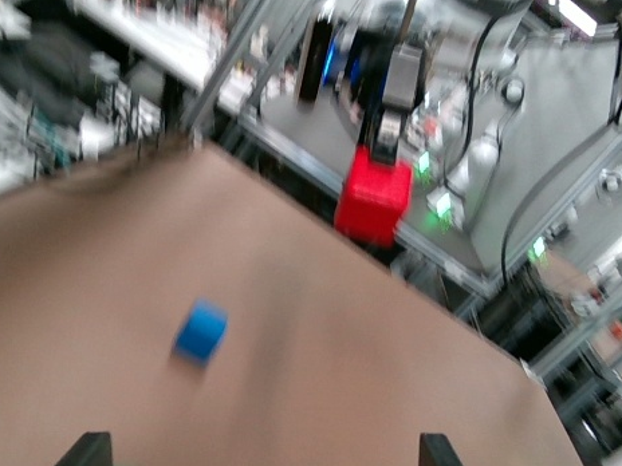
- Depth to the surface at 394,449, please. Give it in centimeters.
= 76.6
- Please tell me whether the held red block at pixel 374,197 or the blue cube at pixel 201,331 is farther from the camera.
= blue cube
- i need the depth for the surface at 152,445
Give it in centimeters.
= 52.2
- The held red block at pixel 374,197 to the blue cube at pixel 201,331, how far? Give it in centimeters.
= 38.7
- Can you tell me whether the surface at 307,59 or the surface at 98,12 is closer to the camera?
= surface at 307,59
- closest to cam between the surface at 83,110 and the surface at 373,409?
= surface at 373,409
